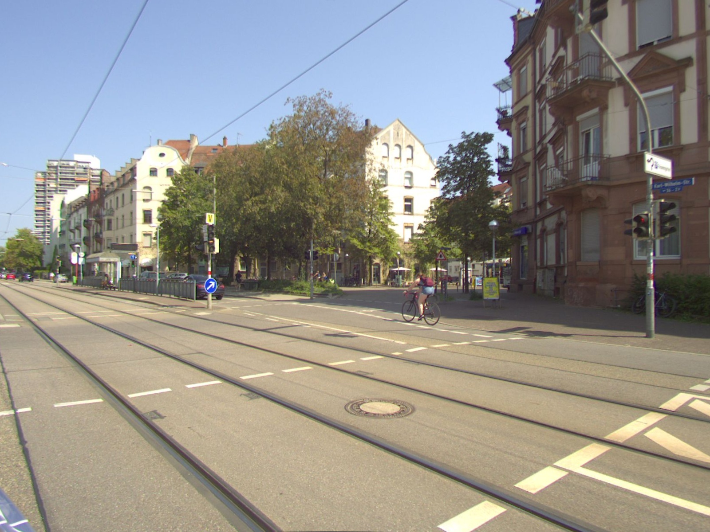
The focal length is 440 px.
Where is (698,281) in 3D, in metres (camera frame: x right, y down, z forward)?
(10.17, 0.43, 13.66)

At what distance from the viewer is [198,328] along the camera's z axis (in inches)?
472

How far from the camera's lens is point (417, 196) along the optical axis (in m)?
57.9

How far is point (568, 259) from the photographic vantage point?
21261mm

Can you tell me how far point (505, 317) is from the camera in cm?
1583

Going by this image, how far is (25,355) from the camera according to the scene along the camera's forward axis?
7.76m

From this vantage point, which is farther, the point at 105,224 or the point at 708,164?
the point at 105,224

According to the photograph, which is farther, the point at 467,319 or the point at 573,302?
the point at 573,302

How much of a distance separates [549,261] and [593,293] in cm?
827

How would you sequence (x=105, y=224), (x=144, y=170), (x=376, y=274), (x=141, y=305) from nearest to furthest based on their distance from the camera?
1. (x=141, y=305)
2. (x=376, y=274)
3. (x=144, y=170)
4. (x=105, y=224)

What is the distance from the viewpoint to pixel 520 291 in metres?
30.0

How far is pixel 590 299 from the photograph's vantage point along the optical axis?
1757 centimetres

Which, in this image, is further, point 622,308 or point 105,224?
point 105,224

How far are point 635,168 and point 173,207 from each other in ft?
148

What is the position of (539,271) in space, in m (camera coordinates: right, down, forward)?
(10.40, 0.27, 25.53)

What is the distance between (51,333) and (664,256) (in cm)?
1906

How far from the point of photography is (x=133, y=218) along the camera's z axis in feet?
214

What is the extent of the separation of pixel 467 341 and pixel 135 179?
217ft

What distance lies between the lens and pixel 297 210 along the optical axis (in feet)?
88.9

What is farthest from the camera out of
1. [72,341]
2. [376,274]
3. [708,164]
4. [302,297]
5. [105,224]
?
[105,224]

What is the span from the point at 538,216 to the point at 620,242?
1129cm

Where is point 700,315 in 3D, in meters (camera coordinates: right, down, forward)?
(9.86, 1.37, 13.15)

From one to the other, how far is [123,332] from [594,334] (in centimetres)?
1205
